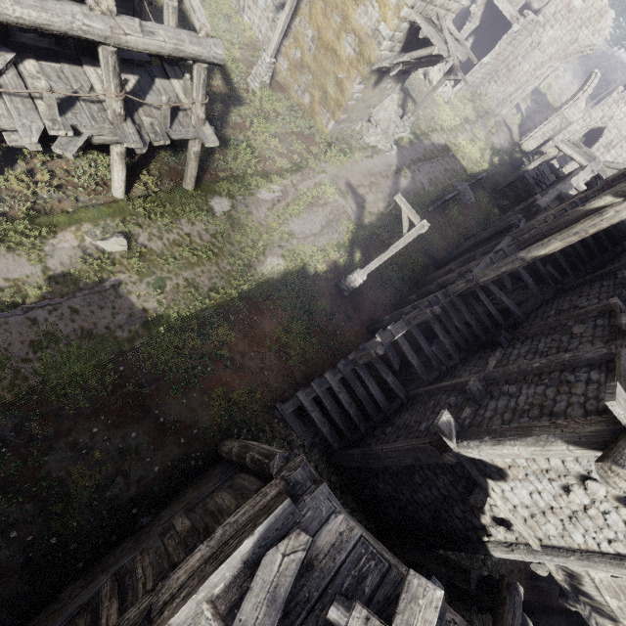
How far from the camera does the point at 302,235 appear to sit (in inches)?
555

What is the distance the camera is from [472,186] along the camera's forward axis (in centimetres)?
2416

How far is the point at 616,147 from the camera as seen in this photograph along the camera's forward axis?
27625 mm

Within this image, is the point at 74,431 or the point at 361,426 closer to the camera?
the point at 74,431

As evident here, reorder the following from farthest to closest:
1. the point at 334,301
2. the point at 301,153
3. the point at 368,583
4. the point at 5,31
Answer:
the point at 301,153
the point at 334,301
the point at 5,31
the point at 368,583

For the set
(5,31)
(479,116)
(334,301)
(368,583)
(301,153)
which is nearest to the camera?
(368,583)

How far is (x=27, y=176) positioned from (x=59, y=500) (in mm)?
9337

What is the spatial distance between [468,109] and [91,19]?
31253 mm

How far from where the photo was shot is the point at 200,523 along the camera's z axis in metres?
5.30

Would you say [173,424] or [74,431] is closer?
[74,431]

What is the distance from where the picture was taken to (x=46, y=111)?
7.75 metres

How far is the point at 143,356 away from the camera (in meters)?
9.18

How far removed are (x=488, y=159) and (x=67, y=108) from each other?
29.8 metres

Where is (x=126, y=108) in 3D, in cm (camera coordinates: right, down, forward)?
(-547, -602, 920)

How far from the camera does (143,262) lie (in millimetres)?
10172

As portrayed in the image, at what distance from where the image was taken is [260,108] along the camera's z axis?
1678cm

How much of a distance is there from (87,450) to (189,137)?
9.57m

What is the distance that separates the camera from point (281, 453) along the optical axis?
17.7 feet

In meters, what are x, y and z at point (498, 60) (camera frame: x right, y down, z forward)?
(16.60, -22.64, 28.03)

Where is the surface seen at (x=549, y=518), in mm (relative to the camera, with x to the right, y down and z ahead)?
(4566, 3980, 6051)

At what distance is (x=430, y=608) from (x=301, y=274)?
11261 mm

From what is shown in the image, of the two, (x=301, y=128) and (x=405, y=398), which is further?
(x=301, y=128)

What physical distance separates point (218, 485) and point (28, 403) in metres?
5.19
